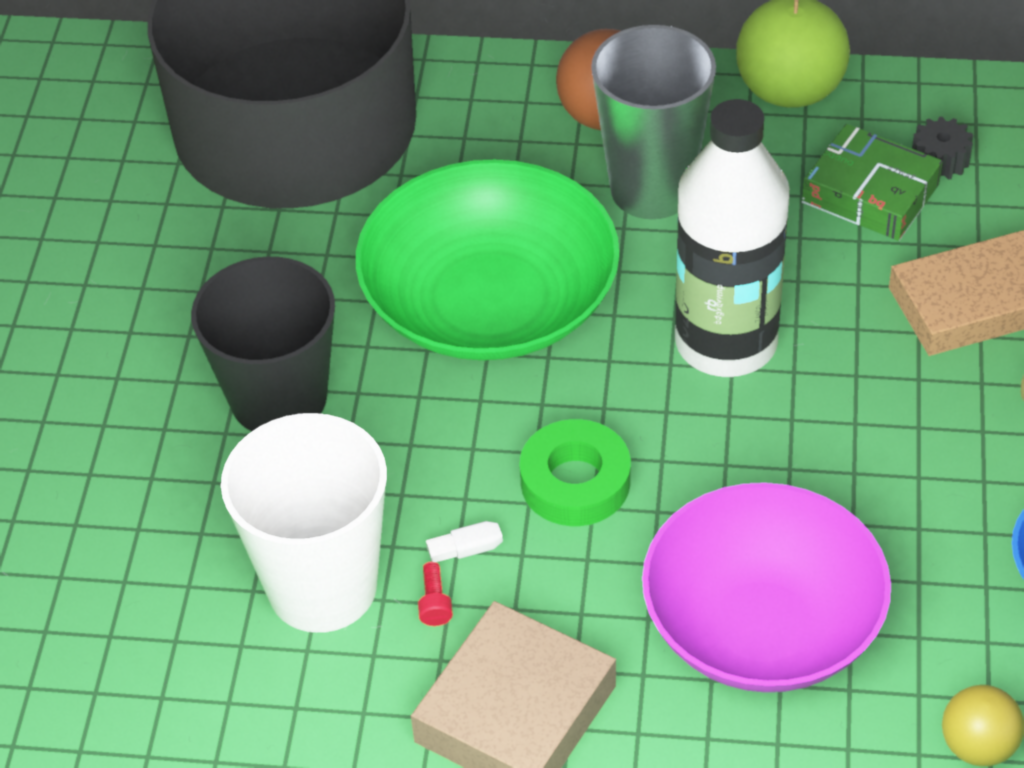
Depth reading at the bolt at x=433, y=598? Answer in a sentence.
The bolt at x=433, y=598 sits about 1.3 m away.

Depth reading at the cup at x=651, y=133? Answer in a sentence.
The cup at x=651, y=133 sits about 1.5 m away.

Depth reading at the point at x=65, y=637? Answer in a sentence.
The point at x=65, y=637 sits about 1.3 m away.

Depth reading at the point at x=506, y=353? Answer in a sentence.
The point at x=506, y=353 sits about 1.4 m away.

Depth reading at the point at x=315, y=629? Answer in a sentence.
The point at x=315, y=629 sits about 1.3 m away.

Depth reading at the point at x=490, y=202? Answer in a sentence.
The point at x=490, y=202 sits about 1.5 m away.

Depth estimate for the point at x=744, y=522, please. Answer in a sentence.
It's roughly 1.3 m from the lens.

